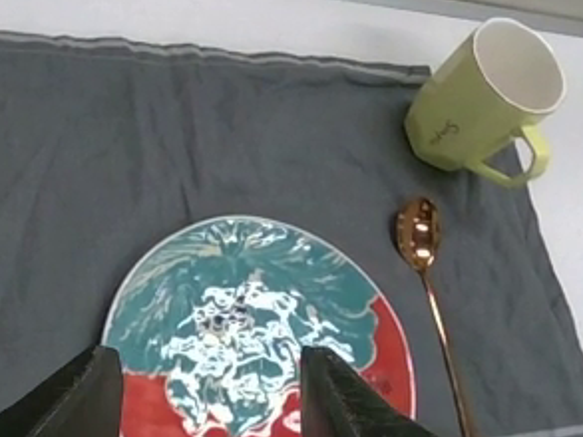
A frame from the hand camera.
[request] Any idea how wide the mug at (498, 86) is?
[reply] Approx. 9.5 cm
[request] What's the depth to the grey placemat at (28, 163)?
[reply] Approx. 51.1 cm
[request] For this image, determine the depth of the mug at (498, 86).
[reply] Approx. 59.1 cm
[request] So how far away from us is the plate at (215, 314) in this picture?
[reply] Approx. 51.8 cm
